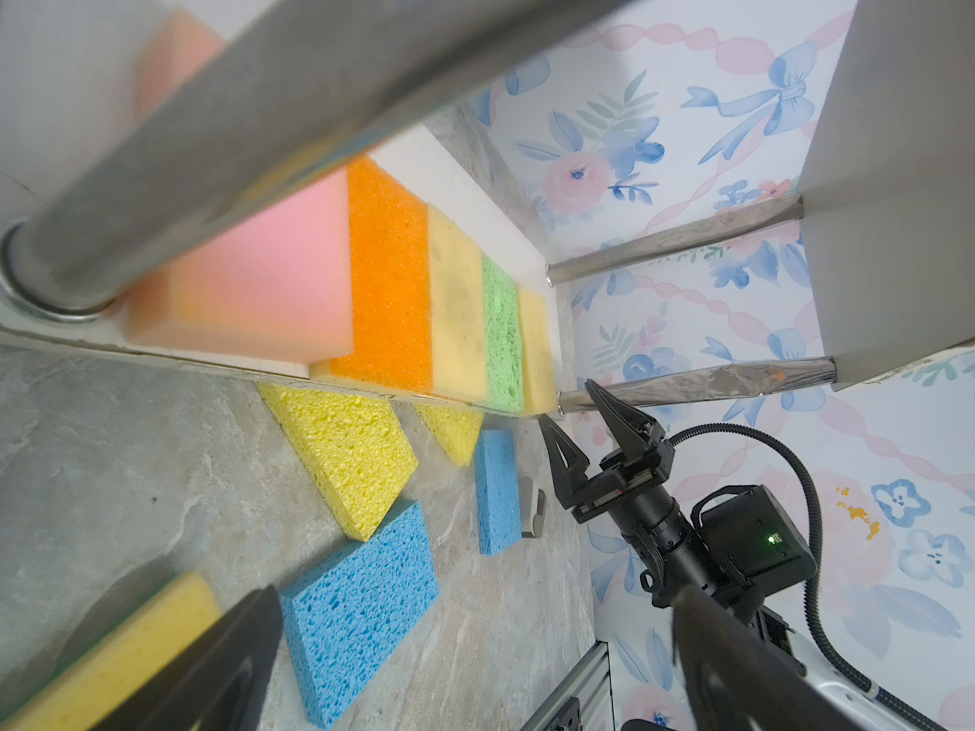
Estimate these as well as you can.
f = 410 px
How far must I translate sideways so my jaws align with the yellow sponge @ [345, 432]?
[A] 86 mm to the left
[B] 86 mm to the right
[A]
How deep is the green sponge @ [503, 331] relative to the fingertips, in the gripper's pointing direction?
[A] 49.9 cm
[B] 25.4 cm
[B]
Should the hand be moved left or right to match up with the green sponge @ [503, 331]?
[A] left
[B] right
[B]
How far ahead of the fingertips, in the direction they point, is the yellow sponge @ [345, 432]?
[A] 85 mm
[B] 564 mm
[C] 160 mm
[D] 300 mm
[C]
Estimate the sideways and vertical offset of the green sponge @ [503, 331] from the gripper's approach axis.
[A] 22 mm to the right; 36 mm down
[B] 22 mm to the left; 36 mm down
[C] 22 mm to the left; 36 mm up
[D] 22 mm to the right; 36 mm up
[A]
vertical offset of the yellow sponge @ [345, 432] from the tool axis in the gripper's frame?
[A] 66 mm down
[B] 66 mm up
[A]
